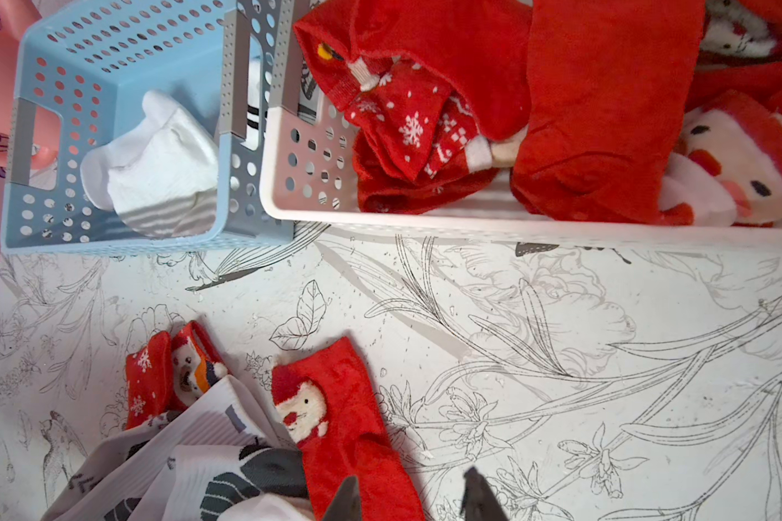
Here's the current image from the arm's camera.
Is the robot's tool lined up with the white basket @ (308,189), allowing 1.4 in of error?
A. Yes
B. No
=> B
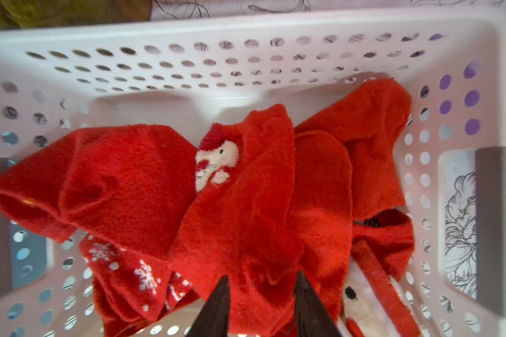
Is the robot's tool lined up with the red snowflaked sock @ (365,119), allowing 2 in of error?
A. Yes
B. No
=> B
